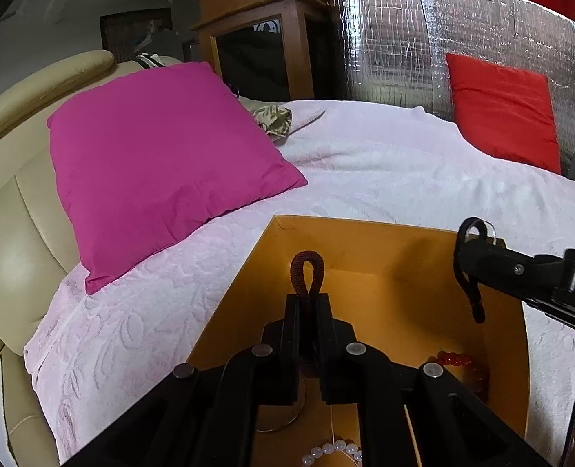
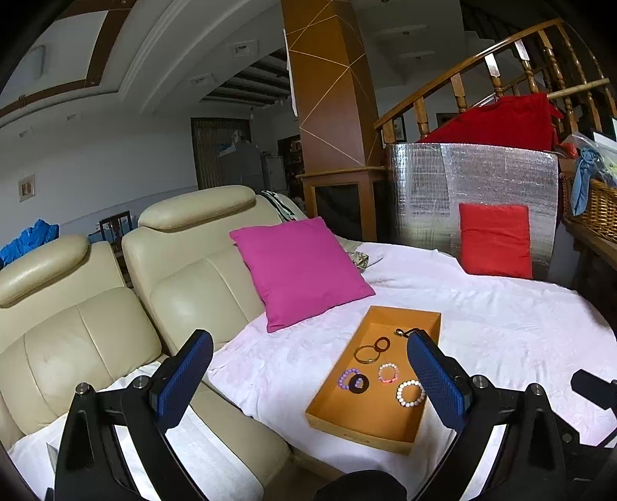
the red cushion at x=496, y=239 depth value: 85.8 cm
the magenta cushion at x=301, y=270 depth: 75.2 cm
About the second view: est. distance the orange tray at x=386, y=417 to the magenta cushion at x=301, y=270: 50.5 cm
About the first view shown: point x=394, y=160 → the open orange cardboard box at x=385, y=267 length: 29.5 cm
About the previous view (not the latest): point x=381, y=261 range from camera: 20.6 cm
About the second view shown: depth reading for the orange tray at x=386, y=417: 35.9 cm
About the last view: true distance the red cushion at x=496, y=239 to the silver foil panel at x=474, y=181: 32.4 cm
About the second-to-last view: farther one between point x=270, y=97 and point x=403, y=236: Point x=270, y=97
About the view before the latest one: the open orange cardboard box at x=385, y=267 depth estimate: 20.9 cm
